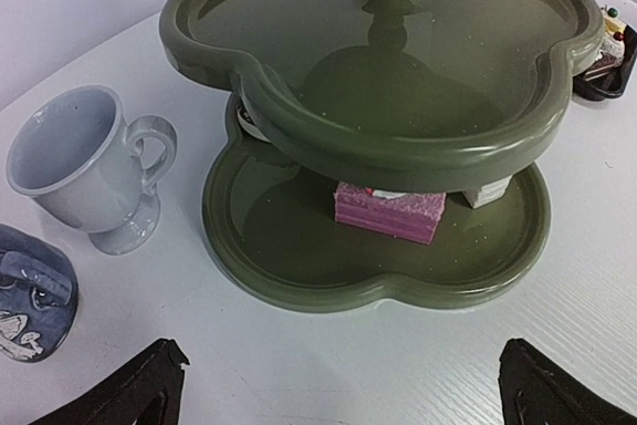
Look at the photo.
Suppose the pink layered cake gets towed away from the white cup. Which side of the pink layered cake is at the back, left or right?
Left
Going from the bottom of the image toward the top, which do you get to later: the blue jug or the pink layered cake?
The pink layered cake
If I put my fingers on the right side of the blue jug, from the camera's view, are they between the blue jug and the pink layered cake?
Yes
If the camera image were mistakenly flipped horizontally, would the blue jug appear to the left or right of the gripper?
Right
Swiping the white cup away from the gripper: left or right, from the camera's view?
Left
